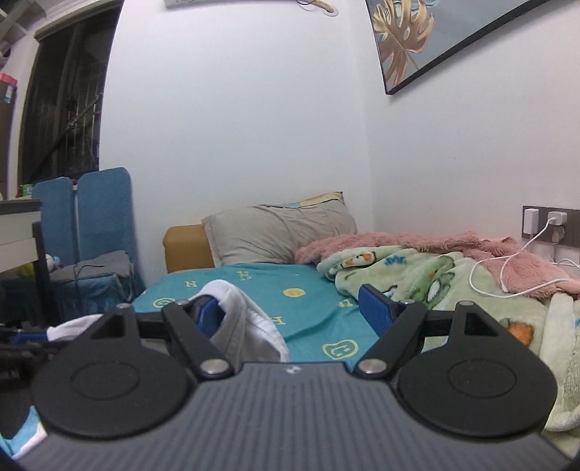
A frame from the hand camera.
- is the point at (260, 245) more distant from the lens than the point at (326, 169)
= Nope
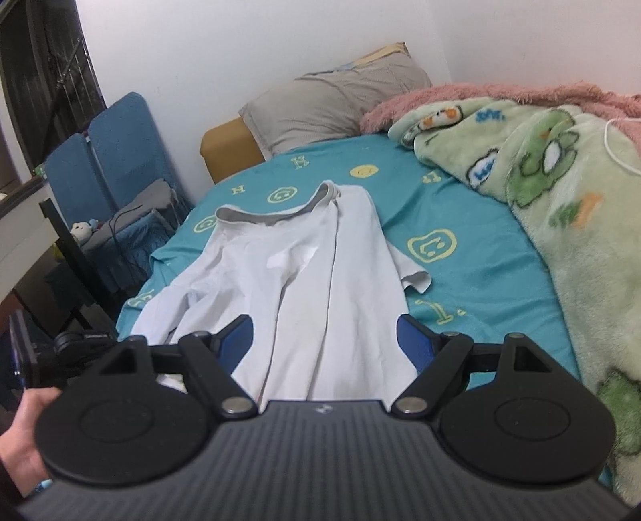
- is the point at (410, 125) more distant from the lens than the point at (87, 136)
= Nope
